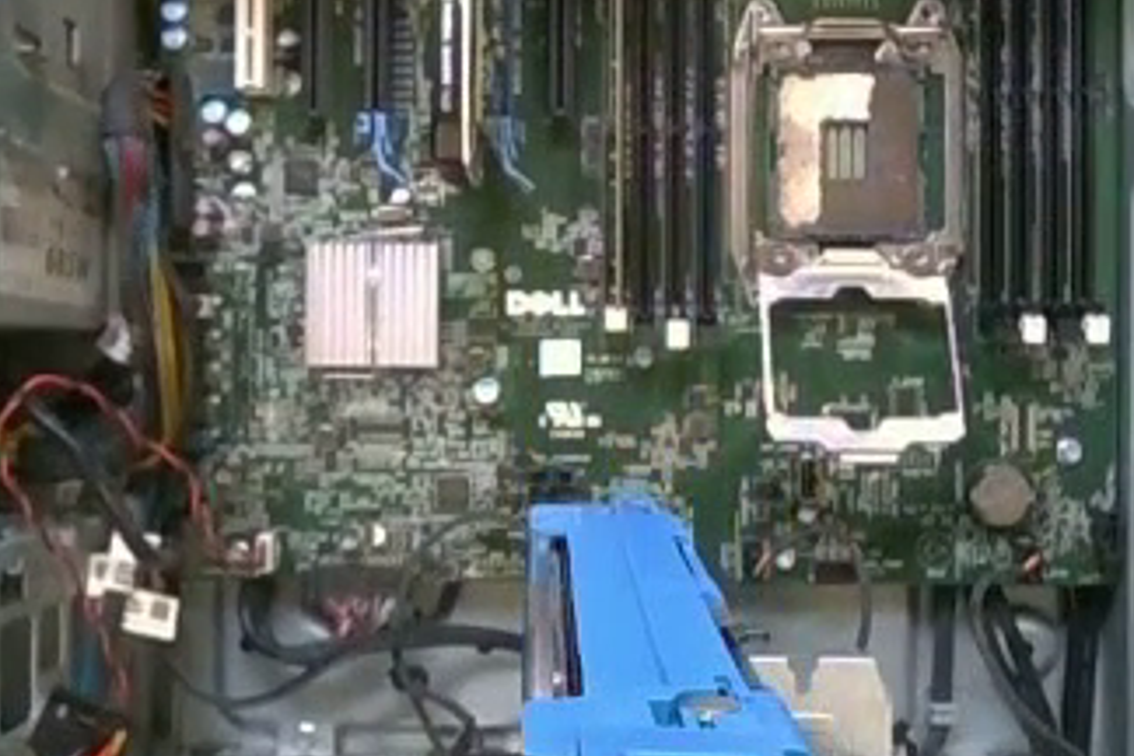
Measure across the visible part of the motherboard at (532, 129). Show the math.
True size ≈ 31.6 cm
Edge pixels: (183, 129), (1118, 129)
Size in the image = 1118 − 183 = 935 px
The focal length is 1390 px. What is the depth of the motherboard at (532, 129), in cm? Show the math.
Distance from the camera = focal length × true size ÷ size in the image = 1390 × 31.6 ÷ 935 = 47.0 cm
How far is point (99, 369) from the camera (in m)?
0.463
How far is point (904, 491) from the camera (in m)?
0.472
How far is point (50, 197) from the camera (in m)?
0.402
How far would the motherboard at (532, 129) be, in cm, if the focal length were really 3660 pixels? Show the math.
Distance from the camera = focal length × true size ÷ size in the image = 3660 × 31.6 ÷ 935 = 123.7 cm
